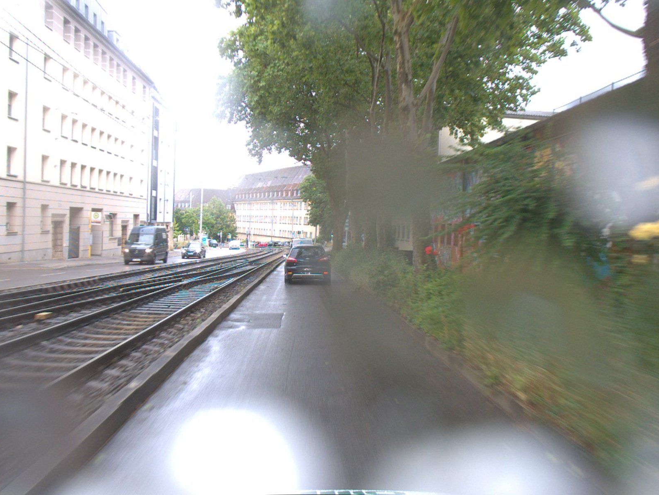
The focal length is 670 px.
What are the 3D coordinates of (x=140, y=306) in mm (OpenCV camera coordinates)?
(-4468, 1330, 15623)

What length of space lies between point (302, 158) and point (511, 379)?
2060 inches

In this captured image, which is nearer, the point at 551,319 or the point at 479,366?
the point at 551,319

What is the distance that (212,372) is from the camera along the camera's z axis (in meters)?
7.44

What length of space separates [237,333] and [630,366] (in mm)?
7159

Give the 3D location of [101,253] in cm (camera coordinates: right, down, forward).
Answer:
(-1845, 45, 5353)

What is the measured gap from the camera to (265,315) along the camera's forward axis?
13702 millimetres

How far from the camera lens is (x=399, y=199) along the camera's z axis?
54209 mm

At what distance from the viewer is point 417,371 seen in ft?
25.6

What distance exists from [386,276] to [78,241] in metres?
36.9

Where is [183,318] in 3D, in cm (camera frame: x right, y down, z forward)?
(-291, 134, 1322)

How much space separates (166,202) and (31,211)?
40.1 m

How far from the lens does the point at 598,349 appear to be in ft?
16.0

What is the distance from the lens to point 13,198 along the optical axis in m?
36.5

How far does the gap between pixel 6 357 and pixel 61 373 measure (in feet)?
6.14

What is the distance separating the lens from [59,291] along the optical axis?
61.3ft

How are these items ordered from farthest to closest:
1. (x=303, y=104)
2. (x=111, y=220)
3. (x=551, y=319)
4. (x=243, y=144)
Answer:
1. (x=243, y=144)
2. (x=111, y=220)
3. (x=303, y=104)
4. (x=551, y=319)

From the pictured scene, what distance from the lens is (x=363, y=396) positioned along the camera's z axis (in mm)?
6341

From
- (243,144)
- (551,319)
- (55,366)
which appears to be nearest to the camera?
(551,319)

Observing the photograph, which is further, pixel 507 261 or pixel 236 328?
pixel 236 328

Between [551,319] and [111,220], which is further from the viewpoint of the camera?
[111,220]

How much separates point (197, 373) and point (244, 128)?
5099 cm

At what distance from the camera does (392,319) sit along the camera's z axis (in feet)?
43.1
